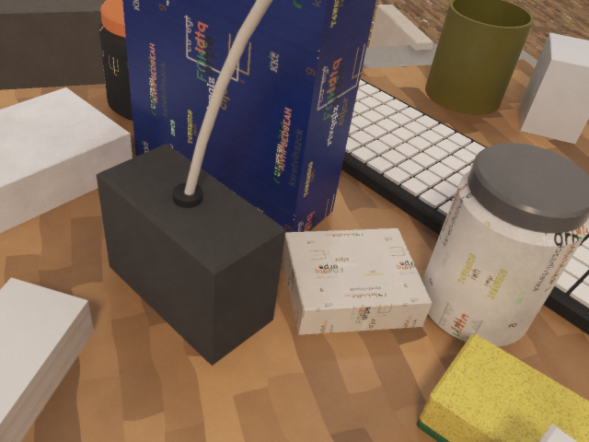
From the box at (352, 281) to the block at (1, 367) it is 9 inches.
From the point at (282, 391) to the point at (26, 296) it is 6 inches.
From the point at (454, 436) to the point at (217, 172) it is 10 inches.
From the point at (224, 206) to the point at (563, 371) it is 10 inches.
In this image, the depth of the point at (282, 391) is roughly 14 inches.
Relative to the camera, the box at (352, 281) sits at a depth of 15 inches.
From the lens, the block at (1, 367) is about 12 inches away.
The camera is separated from the point at (217, 172) by 18 inches.
